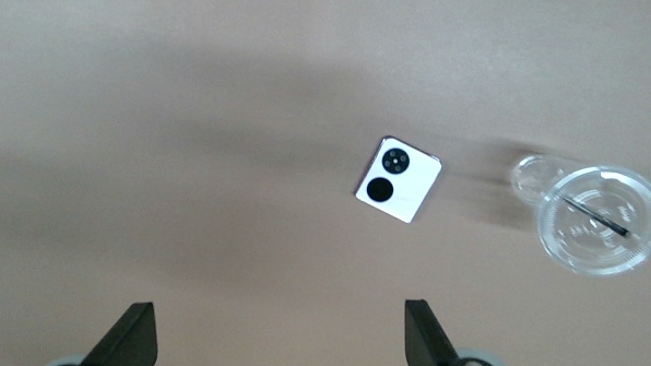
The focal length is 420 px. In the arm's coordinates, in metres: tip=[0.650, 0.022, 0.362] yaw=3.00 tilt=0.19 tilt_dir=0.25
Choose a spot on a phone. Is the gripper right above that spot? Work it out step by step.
Phone: pixel (401, 174)
Going straight down, the gripper lands at: (349, 146)
Offset right in the picture ≈ 0.062 m
Offset up in the picture ≈ -0.033 m
Picture right, in the arm's axes = (cos(yaw), sin(yaw)) = (cos(3.00), sin(3.00)) = (-0.990, 0.141)
Picture up, in the arm's axes = (-sin(yaw), cos(yaw)) = (-0.141, -0.990)
Move = offset right · picture right + offset up · picture up = 0.062 · (-0.990, 0.141) + (-0.033) · (-0.141, -0.990) = (-0.057, 0.041) m
Target = tip + move = (0.650, 0.022) + (-0.057, 0.041) = (0.593, 0.063) m
Length of the move = √((-0.057)² + 0.041²) = 0.070 m
Lined up (within 0.02 m)? 0.070 ≥ 0.02, so no
